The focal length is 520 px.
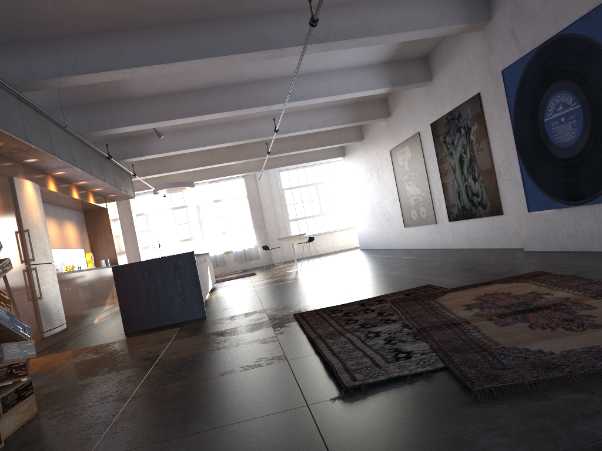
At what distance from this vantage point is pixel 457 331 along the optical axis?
139 inches

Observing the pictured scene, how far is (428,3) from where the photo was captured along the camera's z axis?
753cm

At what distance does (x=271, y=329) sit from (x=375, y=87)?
261 inches

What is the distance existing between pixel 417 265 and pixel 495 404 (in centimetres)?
677

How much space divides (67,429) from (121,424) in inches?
15.1

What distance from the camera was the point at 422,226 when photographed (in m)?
12.7

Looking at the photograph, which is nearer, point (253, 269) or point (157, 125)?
point (157, 125)

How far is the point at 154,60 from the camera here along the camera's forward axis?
6.88m

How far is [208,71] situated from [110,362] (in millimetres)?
5567

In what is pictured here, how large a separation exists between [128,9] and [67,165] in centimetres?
315

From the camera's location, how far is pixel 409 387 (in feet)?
8.76

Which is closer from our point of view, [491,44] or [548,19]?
[548,19]

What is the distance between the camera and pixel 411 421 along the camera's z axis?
2217 millimetres

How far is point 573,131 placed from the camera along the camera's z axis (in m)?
6.35

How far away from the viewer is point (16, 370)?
3.51m

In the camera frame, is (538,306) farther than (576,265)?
No

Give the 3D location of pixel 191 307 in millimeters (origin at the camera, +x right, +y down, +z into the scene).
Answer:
(-1872, 1008, 7432)

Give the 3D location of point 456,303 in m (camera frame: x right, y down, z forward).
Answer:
(1.16, 0.59, 4.54)

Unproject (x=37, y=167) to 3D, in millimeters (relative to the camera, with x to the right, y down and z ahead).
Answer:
(-4457, -1082, 8132)

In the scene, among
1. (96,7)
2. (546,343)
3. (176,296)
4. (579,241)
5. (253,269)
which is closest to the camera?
(546,343)

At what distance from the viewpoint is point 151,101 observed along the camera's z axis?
966cm

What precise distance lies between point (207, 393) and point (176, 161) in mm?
12962

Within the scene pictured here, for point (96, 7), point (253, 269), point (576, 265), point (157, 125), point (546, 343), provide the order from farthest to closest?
point (253, 269)
point (157, 125)
point (96, 7)
point (576, 265)
point (546, 343)
